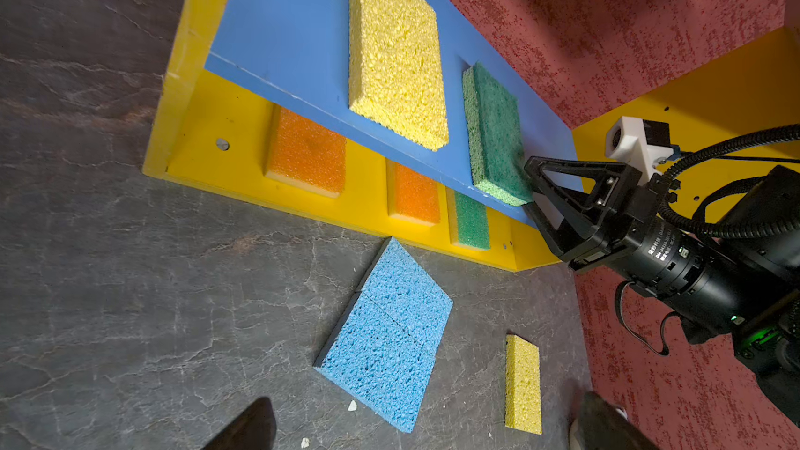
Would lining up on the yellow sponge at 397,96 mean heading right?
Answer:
no
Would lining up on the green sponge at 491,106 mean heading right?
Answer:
yes
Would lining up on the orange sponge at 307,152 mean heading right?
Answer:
no
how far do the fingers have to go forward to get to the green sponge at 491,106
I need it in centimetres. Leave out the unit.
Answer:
24.9
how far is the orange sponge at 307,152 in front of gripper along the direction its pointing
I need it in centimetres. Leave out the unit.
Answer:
23.2
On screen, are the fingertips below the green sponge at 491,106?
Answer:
yes
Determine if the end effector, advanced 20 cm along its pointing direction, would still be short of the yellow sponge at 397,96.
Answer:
no
